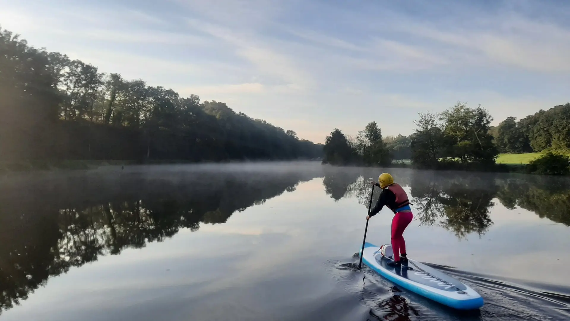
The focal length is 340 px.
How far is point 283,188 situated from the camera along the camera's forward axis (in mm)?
22359

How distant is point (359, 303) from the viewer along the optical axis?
5.23 m

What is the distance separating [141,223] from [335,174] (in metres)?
31.9

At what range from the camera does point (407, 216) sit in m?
6.32

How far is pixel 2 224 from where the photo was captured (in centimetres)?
1068

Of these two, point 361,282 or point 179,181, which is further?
point 179,181

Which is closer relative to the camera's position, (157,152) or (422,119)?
(422,119)

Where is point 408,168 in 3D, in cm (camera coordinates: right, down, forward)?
(1904, 126, 5262)

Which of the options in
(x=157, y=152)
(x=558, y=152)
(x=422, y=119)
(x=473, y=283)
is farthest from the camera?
(x=157, y=152)

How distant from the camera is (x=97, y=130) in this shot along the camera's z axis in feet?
169

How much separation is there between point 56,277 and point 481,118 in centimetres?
5174

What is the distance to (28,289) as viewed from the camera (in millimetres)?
5824

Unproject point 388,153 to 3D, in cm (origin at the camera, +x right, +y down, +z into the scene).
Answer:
(1716, -115, 5650)

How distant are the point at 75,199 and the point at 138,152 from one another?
47664 mm

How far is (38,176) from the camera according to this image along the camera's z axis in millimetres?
32250

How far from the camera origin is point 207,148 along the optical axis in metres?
79.5

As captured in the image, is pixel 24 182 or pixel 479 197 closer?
pixel 479 197

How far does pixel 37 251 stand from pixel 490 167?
46.6 metres

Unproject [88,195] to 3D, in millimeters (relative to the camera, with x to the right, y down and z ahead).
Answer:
(-10292, 1828, 17906)

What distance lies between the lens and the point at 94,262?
7.34 m

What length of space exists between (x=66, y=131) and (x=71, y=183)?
79.0 ft

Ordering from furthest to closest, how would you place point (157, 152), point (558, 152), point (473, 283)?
point (157, 152) > point (558, 152) > point (473, 283)

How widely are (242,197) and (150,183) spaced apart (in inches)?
439
